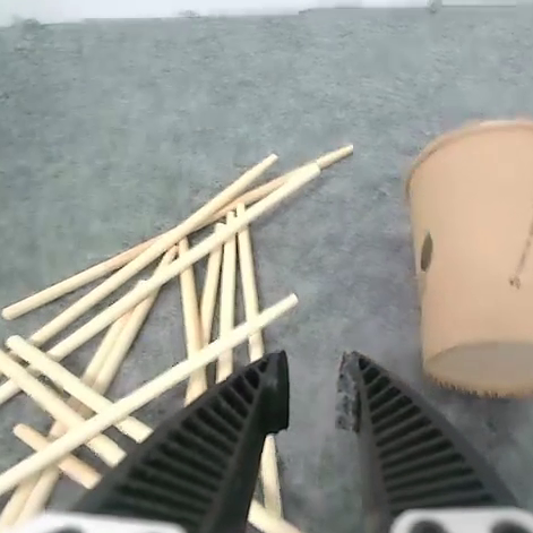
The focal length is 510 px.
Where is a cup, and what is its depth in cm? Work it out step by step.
Position in the image: (504, 255)
Edges: (495, 120), (495, 395)
Size in the image = 395 - 120 = 275 px
True size ≈ 9.8 cm
Distance = focal length × true size / size in the image = 510 × 9.8 / 275 = 18.2 cm
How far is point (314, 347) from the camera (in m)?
0.211
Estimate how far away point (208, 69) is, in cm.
32.9
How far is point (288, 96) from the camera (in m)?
0.309
